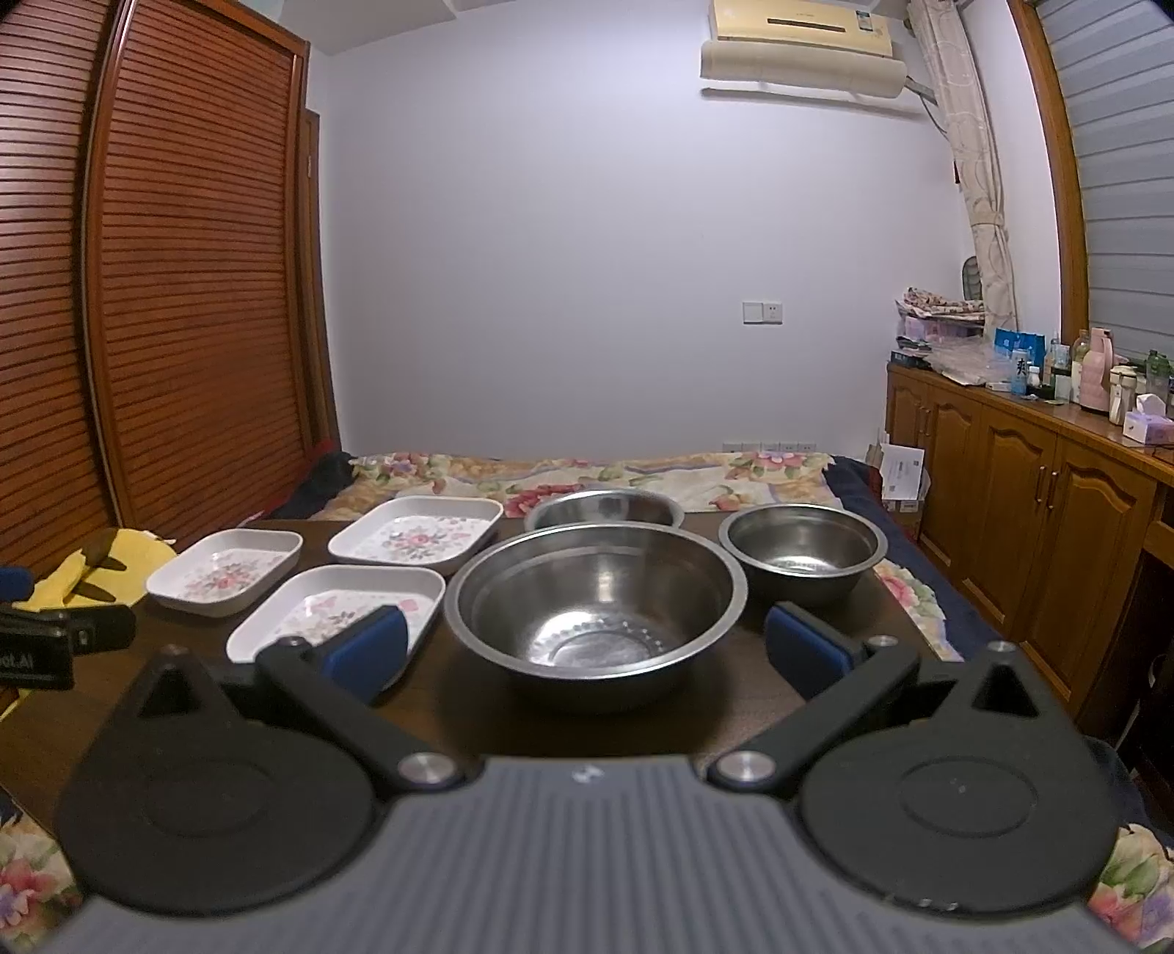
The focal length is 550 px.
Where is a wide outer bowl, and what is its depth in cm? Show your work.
Position in the image: (605, 505)
Edge pixels: (531, 511), (680, 506)
Size in the image = sqrt((680 - 531)^2 + (511 - 506)^2) = 149 px
Actual size: about 12.7 cm
Depth = focal length * actual size / size in the image = 550 * 12.7 / 149 = 46.9 cm
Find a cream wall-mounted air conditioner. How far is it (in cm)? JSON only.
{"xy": [764, 41], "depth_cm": 150.2}
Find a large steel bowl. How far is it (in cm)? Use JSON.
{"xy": [596, 617], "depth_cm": 36.7}
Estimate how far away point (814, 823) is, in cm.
4.5
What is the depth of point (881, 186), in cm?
180.8
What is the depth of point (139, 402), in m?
0.772
